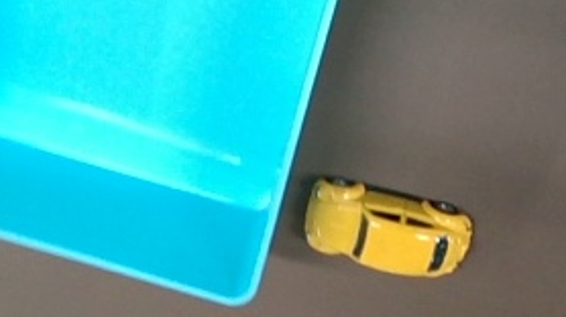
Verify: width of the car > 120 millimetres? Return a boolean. False
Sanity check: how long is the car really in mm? 105 millimetres.
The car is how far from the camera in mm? 482 millimetres.
